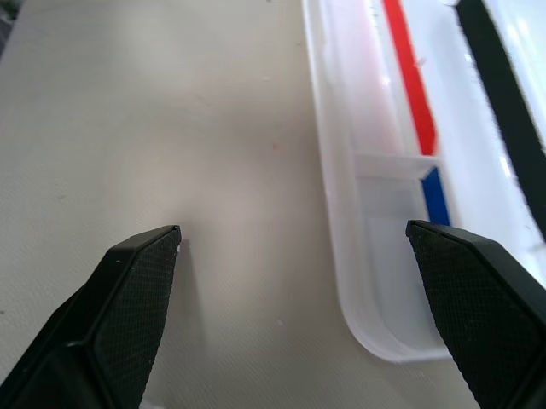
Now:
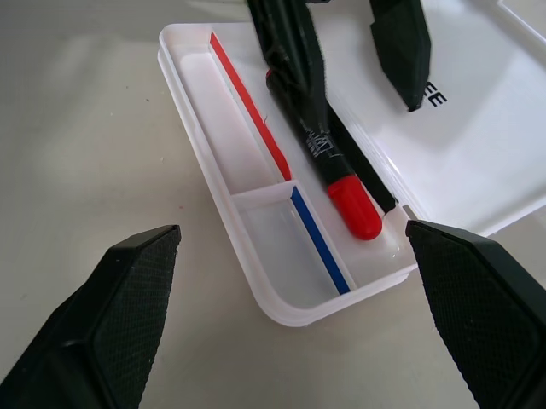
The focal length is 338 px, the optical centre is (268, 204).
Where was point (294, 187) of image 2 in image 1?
[435, 167]
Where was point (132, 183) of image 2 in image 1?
[223, 97]
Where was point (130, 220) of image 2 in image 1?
[207, 143]
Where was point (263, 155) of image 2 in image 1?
[397, 111]
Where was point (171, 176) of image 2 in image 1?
[273, 104]
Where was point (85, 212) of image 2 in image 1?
[157, 116]
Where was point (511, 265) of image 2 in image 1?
on the gripper
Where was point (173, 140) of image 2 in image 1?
[287, 58]
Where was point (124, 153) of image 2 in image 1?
[224, 57]
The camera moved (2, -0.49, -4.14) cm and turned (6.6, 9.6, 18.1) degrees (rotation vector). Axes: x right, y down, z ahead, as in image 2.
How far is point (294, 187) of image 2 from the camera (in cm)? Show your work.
In image 1: (435, 167)
Lens distortion: small
Without the rotation = (435, 167) rotated by (-6.6, -9.6, -18.1) degrees = (356, 169)
Parallax in x = 356 − 294 = 62 px
Pixels from centre = 356 − 268 = 88 px
Depth = (focal length × move right − pixels from centre × move ahead) ÷ parallax = (338 × 2 − 88 × (-4.14)) ÷ 62 = (676 − (-364.32)) ÷ 62 = 1040.32 ÷ 62 = 16.8 cm
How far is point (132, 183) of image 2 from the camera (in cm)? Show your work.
In image 1: (223, 97)
Lens distortion: small
Without the rotation = (223, 97) rotated by (-6.6, -9.6, -18.1) degrees = (140, 163)
Parallax in y = 163 − 183 = -20 px
Pixels from centre = 163 − 204 = -41 px
Depth = (focal length × move down − pixels from centre × move ahead) ÷ parallax = (338 × (-0.49) − (-41) × (-4.14)) ÷ (-20) = (-165.62 − 169.74) ÷ (-20) = -335.36 ÷ (-20) = 16.8 cm
